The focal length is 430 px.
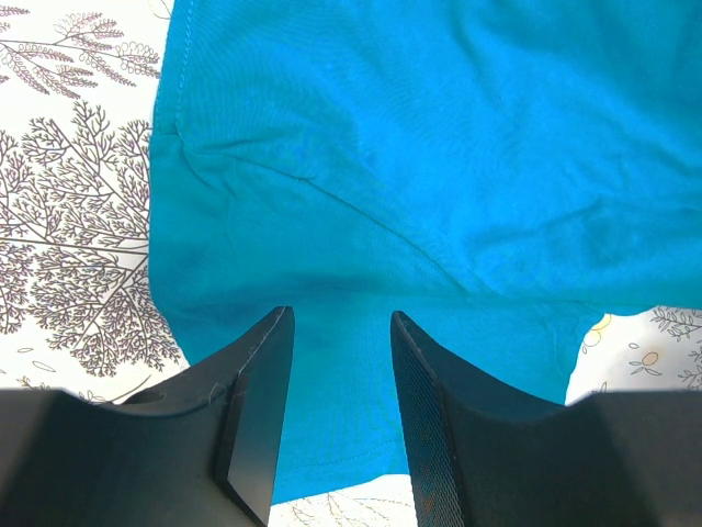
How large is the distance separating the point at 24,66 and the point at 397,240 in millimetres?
135

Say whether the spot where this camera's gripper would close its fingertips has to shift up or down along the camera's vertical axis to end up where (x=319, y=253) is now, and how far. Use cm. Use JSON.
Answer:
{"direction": "up", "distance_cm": 2.3}

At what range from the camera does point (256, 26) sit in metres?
0.140

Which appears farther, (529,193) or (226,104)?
(529,193)

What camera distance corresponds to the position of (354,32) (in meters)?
0.145

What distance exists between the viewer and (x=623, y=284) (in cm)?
17.9

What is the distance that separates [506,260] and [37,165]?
0.561ft

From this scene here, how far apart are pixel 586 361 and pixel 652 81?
0.127 meters

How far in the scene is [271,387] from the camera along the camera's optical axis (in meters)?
0.109

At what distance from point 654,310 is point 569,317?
0.151 ft

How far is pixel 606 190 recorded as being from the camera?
17.8cm

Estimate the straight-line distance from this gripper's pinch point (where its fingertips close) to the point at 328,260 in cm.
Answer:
2.4

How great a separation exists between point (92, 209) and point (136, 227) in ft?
0.053

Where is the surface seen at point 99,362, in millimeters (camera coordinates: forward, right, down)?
(177, -101, 40)

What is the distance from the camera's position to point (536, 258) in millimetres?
166

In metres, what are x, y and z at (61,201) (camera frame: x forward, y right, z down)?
(0.152, -0.100, -0.024)

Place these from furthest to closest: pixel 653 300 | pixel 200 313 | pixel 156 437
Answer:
1. pixel 653 300
2. pixel 200 313
3. pixel 156 437

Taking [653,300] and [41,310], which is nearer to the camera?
[41,310]

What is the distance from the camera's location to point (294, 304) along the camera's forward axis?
17.7 centimetres

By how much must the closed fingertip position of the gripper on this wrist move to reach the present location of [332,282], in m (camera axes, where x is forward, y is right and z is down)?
(0.017, -0.002, -0.012)

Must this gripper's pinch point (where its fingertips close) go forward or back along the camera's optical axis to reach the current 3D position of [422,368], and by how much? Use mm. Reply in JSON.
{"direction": "back", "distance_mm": 58}

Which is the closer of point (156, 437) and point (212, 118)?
point (156, 437)

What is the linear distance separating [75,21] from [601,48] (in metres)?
0.181

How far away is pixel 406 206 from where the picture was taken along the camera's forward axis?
157 mm

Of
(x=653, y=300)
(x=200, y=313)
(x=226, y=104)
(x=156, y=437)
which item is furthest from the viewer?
(x=653, y=300)

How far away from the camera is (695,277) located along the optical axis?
186 mm

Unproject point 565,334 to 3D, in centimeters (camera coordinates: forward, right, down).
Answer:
(20.1, 10.5, 3.1)
